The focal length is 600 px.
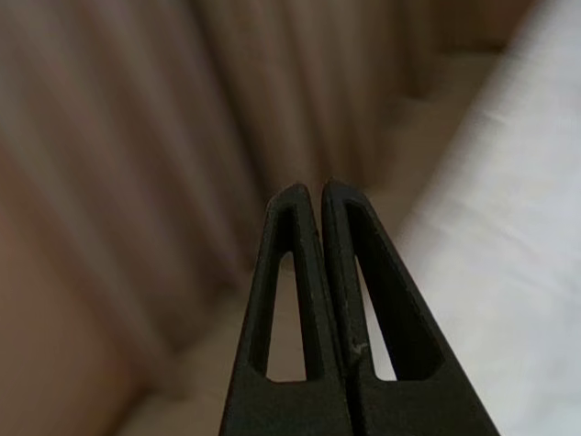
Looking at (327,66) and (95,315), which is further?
(327,66)

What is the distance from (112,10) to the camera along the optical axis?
3.612 feet

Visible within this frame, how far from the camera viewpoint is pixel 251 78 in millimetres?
1395

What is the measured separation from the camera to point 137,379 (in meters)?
1.456

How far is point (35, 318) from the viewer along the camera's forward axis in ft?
3.919

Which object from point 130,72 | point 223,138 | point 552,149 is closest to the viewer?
point 552,149

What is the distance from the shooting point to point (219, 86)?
1377 millimetres

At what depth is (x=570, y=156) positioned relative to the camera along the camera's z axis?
928mm

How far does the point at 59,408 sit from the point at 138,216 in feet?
1.512

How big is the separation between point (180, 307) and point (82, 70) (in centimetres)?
64.1

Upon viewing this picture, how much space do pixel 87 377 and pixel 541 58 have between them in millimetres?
1158

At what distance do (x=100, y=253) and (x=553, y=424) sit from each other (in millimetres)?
900

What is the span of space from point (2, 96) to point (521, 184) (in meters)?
0.841

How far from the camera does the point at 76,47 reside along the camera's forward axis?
1.079m

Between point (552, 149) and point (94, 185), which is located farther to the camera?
point (94, 185)

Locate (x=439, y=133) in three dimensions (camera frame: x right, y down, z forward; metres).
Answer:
(0.486, -0.277, 1.989)

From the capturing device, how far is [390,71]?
1.888 metres

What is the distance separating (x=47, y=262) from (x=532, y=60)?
1023 mm

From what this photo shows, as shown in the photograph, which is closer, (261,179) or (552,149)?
(552,149)

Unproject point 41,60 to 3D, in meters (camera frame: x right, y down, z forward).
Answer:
(-0.436, -0.276, 1.027)

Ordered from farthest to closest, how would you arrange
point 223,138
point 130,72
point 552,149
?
point 223,138, point 130,72, point 552,149

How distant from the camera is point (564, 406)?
650mm

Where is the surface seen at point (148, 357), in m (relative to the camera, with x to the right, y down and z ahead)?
(-0.330, 0.323, 1.362)
